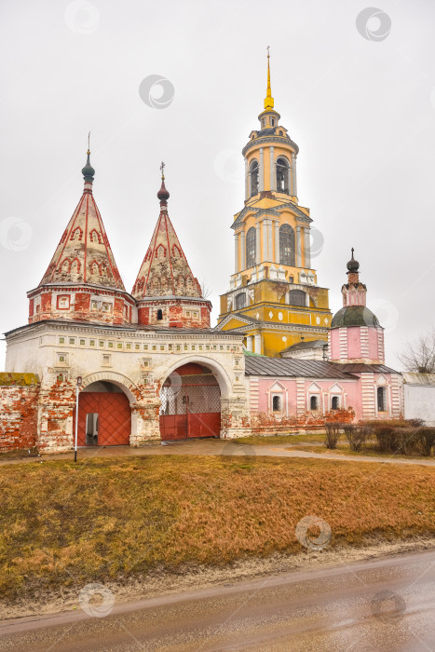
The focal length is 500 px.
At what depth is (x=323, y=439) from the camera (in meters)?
22.6

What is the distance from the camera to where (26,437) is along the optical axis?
1684 cm

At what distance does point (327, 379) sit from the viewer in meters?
27.0

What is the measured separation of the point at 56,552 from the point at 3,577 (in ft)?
3.03

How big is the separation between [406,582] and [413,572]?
22.9 inches

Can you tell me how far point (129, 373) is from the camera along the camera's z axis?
64.2ft

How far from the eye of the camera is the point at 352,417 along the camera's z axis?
2767 cm

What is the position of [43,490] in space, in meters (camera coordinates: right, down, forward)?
(-3.51, 3.31, 10.09)

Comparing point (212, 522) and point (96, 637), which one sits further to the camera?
point (212, 522)

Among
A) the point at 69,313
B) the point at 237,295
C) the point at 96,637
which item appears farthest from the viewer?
the point at 237,295

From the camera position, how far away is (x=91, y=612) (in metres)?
6.42

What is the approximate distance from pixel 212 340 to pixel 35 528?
13845mm

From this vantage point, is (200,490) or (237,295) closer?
(200,490)

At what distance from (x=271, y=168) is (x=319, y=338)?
57.2 feet

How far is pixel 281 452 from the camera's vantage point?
17453 millimetres

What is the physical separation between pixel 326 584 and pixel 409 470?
22.2 ft

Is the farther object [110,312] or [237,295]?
[237,295]

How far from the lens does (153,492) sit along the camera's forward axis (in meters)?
10.2

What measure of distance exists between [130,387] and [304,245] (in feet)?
109

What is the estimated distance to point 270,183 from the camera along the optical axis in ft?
160

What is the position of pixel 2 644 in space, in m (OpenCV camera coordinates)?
(-2.38, 3.52, 5.54)

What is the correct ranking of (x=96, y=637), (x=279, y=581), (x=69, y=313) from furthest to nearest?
(x=69, y=313)
(x=279, y=581)
(x=96, y=637)

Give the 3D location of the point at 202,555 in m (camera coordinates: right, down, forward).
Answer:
(-0.24, 3.76, 8.21)
